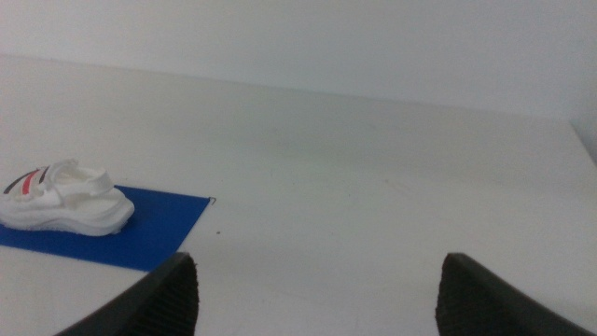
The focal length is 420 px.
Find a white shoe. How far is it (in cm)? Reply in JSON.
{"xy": [62, 197], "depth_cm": 34.9}
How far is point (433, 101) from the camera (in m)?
0.62
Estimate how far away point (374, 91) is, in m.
0.64
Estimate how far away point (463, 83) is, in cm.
60.3
